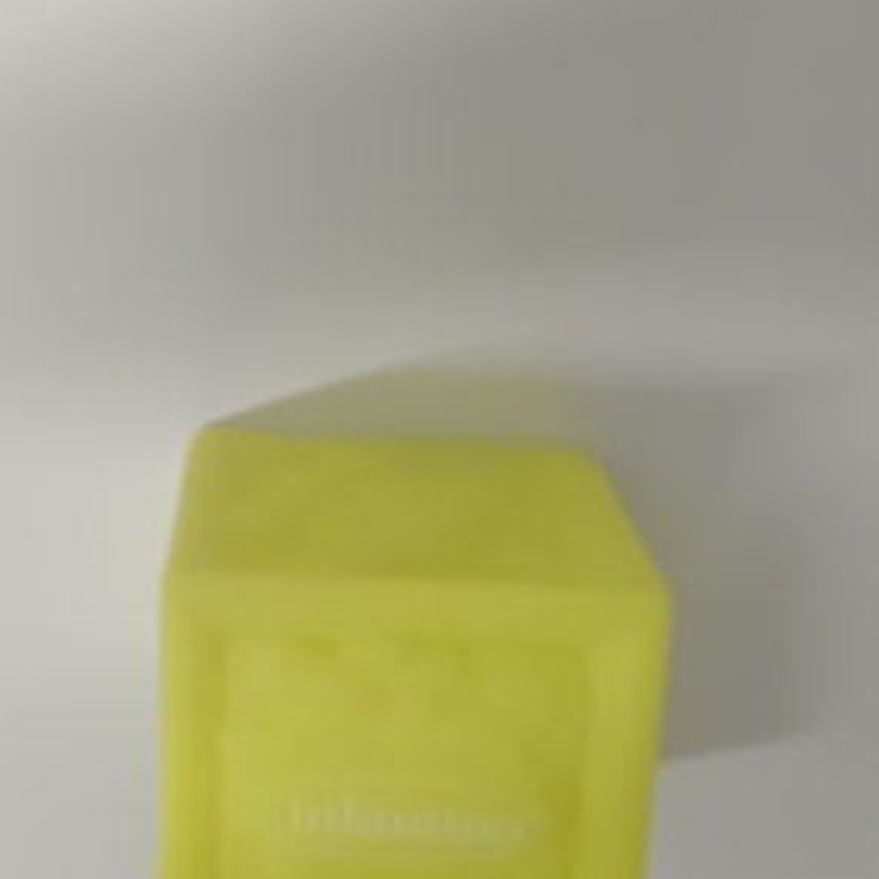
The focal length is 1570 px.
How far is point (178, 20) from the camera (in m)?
0.20
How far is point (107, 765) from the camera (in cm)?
22.9
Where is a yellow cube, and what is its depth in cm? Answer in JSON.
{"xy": [417, 632], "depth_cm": 16.7}
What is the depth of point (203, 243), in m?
0.21
